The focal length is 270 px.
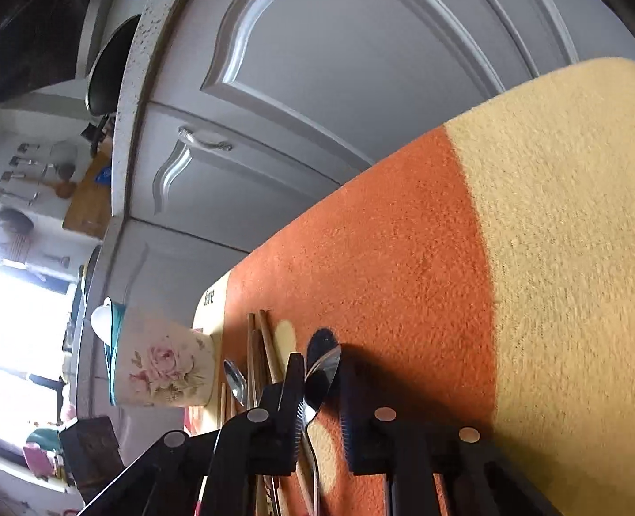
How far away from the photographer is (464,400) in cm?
7.2

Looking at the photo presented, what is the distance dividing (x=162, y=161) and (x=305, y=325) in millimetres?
521

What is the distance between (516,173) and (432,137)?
50 mm

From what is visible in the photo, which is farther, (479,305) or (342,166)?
(342,166)

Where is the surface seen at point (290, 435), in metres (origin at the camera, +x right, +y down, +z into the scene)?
(-0.008, 0.053, 0.070)

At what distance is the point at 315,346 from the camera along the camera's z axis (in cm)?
14.2

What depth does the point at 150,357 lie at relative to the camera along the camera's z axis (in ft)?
0.729

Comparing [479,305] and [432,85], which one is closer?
[479,305]

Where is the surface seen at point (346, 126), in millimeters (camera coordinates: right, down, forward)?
(49, -224, 420)

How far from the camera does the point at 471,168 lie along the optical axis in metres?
0.096

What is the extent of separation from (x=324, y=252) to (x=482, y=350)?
0.107 meters

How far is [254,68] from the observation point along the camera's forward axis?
1.037ft

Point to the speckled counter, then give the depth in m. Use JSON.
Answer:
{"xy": [130, 126], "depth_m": 0.359}

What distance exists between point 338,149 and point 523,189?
43.6cm

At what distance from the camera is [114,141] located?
380mm

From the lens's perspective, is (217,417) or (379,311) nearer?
(379,311)

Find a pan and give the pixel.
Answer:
(105, 68)

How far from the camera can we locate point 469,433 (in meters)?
0.061

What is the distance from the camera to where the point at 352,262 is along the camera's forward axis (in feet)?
0.460
